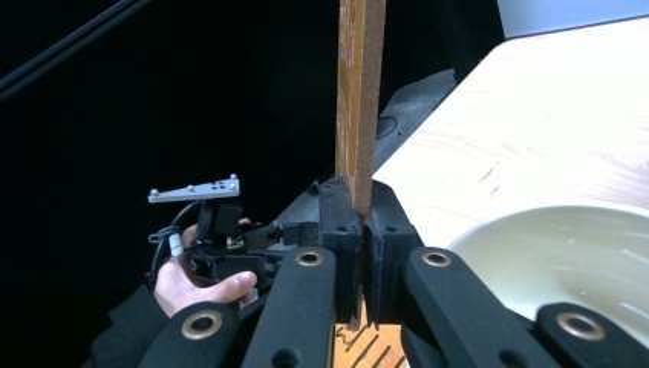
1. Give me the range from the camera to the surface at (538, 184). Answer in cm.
30.7 cm
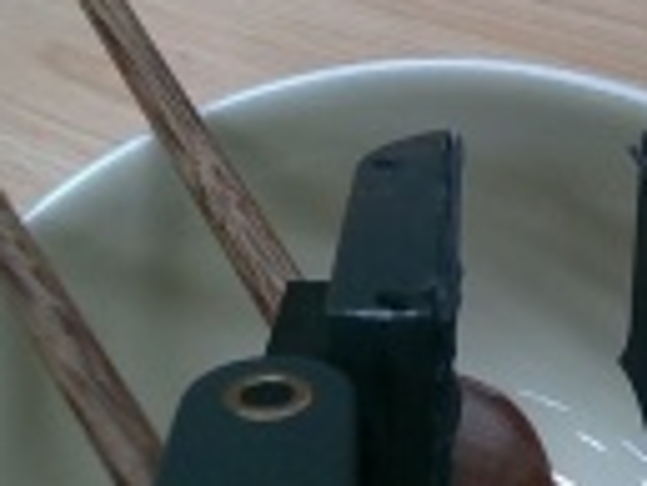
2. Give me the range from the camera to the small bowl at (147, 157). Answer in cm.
12.8 cm
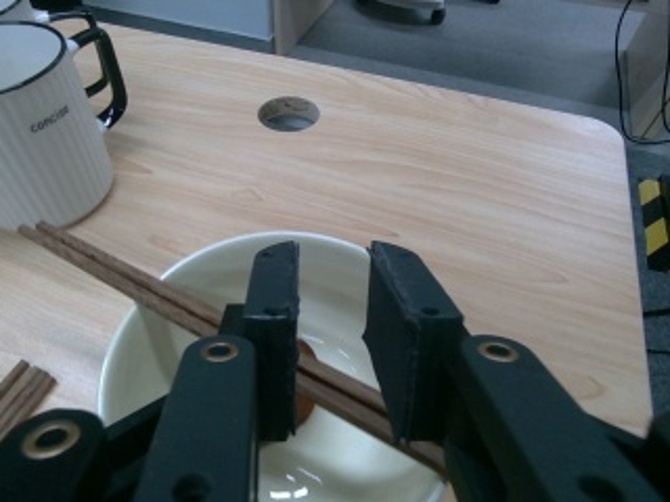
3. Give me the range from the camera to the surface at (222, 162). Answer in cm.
32.2 cm
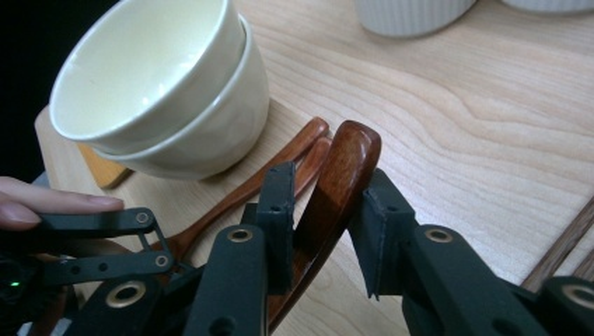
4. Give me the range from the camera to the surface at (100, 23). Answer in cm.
19.6 cm
